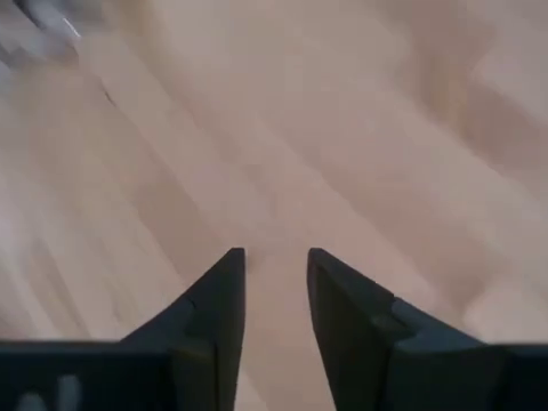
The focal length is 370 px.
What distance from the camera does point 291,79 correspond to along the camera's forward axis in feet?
1.112

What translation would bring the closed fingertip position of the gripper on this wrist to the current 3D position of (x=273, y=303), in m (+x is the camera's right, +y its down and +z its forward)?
(-0.003, 0.056, 0.174)

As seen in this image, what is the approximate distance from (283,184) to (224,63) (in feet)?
0.475

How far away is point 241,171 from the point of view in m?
0.323

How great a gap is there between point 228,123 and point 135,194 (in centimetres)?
11.0

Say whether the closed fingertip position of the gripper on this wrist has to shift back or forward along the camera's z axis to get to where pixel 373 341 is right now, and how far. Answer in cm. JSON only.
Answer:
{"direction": "back", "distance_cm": 4.0}

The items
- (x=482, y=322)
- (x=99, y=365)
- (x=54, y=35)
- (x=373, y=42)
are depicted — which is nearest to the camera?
(x=99, y=365)

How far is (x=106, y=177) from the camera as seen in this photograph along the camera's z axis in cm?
35.4

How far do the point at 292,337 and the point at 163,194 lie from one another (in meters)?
0.168

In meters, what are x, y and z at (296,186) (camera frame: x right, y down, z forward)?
(0.018, -0.015, 0.307)

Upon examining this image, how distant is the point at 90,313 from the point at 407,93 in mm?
328

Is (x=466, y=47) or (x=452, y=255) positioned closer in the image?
(x=452, y=255)

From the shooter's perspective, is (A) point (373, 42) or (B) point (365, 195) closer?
(B) point (365, 195)

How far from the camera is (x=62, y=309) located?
324 mm

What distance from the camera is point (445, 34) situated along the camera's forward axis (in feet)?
1.040

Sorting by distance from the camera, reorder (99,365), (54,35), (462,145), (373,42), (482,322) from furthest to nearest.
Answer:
(54,35) > (373,42) > (462,145) > (482,322) > (99,365)

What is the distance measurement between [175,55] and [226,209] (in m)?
0.184

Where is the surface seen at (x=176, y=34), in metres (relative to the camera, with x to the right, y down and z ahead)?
(-0.105, -0.183, 0.389)

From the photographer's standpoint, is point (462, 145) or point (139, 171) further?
point (139, 171)

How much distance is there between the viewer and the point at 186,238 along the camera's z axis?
316mm

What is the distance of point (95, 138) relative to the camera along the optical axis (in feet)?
1.223

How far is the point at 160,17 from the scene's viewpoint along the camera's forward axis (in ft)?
1.320

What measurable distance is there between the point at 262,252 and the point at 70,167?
0.746 ft

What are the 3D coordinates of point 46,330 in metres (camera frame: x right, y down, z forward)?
(-0.208, 0.114, 0.321)

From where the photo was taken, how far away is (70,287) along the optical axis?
0.328 metres

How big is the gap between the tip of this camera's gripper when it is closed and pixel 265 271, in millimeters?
186

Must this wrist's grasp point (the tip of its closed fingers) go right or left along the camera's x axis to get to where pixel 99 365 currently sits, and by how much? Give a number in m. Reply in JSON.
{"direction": "left", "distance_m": 0.018}
